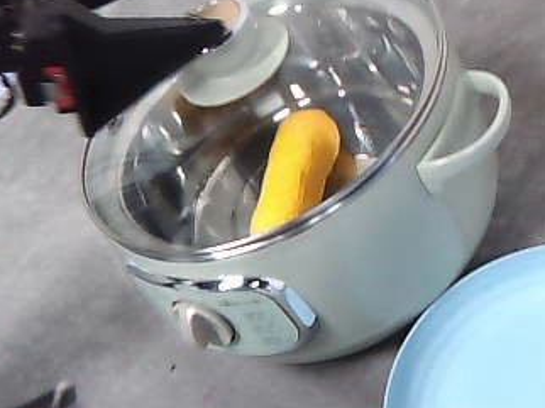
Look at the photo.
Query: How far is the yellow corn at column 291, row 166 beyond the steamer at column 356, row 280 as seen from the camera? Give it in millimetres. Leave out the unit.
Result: 80
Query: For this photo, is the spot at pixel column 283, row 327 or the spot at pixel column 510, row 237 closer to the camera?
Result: spot at pixel column 283, row 327
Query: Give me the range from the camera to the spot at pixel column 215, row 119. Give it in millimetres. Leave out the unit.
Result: 555
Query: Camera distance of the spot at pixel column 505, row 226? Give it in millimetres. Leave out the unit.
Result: 496
